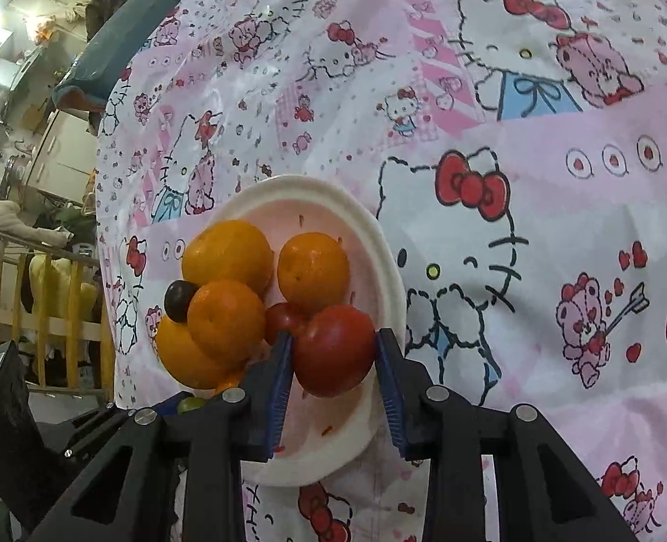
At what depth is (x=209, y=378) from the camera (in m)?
0.169

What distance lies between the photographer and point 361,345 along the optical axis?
4.44 inches

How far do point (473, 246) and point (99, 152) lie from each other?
1.673ft

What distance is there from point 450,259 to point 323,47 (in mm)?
188

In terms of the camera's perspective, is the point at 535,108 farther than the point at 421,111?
No

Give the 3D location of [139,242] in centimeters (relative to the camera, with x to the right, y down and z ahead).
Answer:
(-21.3, -3.0, 28.2)

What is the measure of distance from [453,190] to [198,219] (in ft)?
0.689

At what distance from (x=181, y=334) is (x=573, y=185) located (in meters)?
0.225

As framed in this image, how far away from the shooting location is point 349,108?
18.6 cm

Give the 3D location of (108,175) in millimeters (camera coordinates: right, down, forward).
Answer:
(-349, -146, 354)

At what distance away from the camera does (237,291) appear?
5.86 inches

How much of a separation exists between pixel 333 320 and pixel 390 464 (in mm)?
84

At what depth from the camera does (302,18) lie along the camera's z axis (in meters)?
0.231

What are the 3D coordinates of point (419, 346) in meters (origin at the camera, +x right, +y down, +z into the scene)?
(0.041, 0.036, 0.138)

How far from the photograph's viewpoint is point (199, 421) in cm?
6.6

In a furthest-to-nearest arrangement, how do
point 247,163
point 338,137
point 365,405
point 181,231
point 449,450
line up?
point 181,231 → point 247,163 → point 338,137 → point 365,405 → point 449,450

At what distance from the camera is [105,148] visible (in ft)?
1.115

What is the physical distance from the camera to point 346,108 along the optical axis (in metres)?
0.187

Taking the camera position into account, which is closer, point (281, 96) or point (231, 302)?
point (231, 302)

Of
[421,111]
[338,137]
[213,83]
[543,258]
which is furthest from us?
[213,83]

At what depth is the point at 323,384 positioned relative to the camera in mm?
112

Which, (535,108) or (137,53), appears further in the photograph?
(137,53)

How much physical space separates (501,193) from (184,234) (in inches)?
9.90
